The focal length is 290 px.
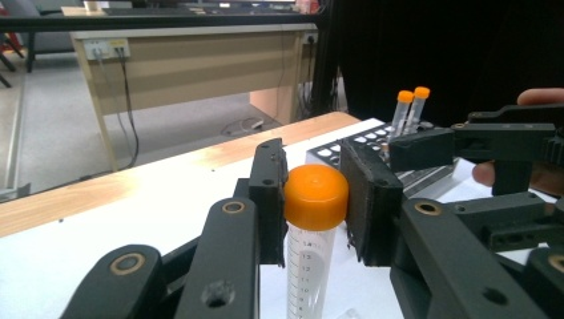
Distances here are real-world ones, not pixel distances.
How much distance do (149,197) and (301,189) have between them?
0.35 metres

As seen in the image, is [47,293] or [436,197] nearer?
[47,293]

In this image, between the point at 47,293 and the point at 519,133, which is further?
the point at 47,293

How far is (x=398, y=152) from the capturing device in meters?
0.18

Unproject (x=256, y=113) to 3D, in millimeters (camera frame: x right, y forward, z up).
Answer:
(-209, 2381, 378)

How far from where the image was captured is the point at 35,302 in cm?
25.9

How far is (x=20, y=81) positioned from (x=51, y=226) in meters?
3.26

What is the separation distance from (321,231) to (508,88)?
1.16m

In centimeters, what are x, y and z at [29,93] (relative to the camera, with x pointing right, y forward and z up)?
(-215.0, 244.7, 56.3)

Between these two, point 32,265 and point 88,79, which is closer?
point 32,265

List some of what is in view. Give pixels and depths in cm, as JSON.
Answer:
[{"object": "tube", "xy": [315, 197], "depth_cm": 8.9}]

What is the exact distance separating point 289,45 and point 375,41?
60.7cm

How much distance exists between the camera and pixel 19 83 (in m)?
2.63

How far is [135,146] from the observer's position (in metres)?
1.74

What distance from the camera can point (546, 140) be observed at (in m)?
0.15

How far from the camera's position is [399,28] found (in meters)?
1.21

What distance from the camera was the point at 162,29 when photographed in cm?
133.9

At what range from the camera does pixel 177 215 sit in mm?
364
